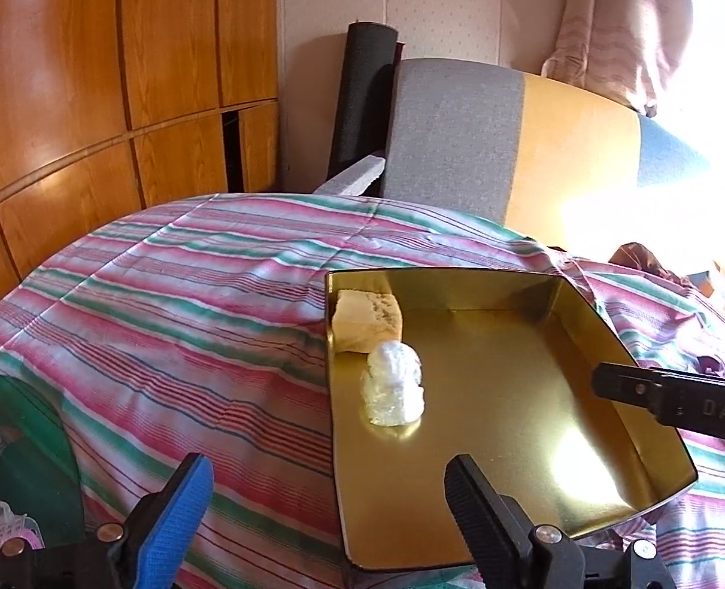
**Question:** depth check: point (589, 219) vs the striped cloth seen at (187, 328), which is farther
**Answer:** Point (589, 219).

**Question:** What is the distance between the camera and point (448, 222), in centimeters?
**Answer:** 57.4 centimetres.

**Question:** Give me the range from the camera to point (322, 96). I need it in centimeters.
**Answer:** 125.7 centimetres.

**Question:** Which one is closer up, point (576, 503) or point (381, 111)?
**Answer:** Point (576, 503).

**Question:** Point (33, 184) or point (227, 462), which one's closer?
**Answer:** Point (227, 462).

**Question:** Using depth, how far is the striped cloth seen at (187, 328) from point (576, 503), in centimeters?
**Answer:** 38.9 centimetres.

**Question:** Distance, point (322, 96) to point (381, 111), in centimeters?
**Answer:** 32.7 centimetres.

